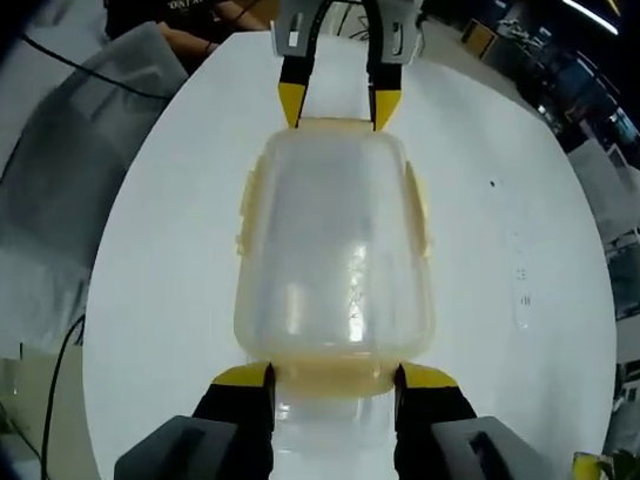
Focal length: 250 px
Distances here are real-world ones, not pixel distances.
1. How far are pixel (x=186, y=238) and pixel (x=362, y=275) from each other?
19.6 centimeters
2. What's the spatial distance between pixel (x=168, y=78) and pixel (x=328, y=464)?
69.7 centimeters
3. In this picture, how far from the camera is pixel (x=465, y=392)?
21.7 centimeters
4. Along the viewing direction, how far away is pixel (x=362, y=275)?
18.6 centimeters
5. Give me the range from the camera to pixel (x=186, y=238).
25.2 centimeters
